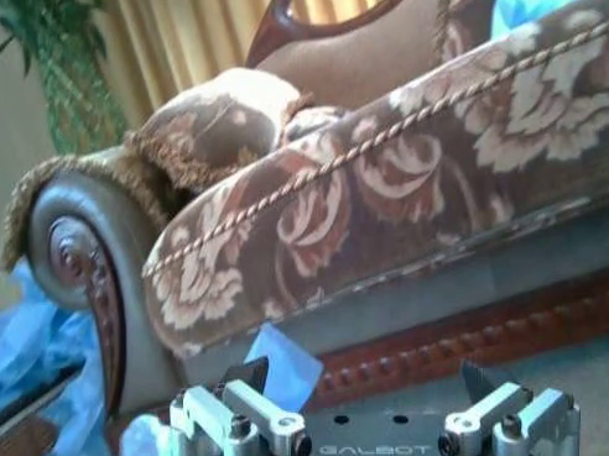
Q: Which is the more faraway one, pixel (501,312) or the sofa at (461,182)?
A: It's pixel (501,312).
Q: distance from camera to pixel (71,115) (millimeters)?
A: I'd estimate 1852 millimeters.
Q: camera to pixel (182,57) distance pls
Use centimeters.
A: 249 centimeters from the camera.
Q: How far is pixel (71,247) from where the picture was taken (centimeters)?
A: About 92 centimeters from the camera.
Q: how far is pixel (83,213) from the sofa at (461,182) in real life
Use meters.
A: It's about 0.77 meters.
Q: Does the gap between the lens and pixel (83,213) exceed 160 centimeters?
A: no
